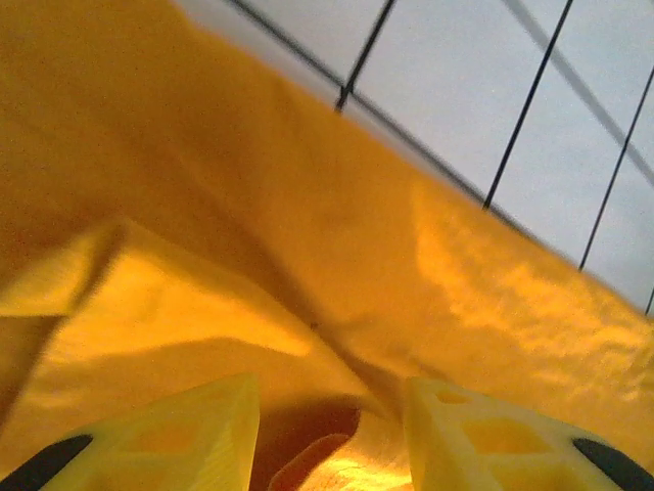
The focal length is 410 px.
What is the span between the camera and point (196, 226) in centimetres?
14.4

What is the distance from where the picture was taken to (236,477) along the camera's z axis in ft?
0.23

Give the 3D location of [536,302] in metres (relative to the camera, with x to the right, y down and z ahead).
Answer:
(0.123, 0.031, 0.233)

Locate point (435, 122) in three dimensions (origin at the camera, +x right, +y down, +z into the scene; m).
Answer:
(0.053, -0.061, 0.195)

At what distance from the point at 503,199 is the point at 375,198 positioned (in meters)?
0.09

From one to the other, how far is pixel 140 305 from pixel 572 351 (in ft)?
0.85

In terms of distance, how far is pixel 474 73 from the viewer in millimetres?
204

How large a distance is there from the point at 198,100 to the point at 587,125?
0.24 meters

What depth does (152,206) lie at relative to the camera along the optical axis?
0.14 m

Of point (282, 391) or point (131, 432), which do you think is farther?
point (282, 391)

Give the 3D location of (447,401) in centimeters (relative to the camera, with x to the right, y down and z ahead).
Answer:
(2.3, 2.9, 7.6)

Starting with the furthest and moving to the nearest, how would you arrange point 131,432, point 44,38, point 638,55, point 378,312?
point 638,55
point 378,312
point 44,38
point 131,432

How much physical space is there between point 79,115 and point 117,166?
0.060ft

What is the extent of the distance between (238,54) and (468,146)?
122mm

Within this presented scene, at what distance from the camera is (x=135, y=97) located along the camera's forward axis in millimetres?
131

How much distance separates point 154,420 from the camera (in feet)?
0.21

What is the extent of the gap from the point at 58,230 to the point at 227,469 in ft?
0.32

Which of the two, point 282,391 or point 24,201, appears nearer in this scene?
point 24,201

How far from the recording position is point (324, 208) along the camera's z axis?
6.54 inches

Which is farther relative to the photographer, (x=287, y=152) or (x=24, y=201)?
(x=287, y=152)

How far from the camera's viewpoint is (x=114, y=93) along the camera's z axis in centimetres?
12.9

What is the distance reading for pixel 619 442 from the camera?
299 mm

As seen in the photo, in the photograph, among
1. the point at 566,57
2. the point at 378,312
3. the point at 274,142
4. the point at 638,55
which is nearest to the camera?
the point at 274,142
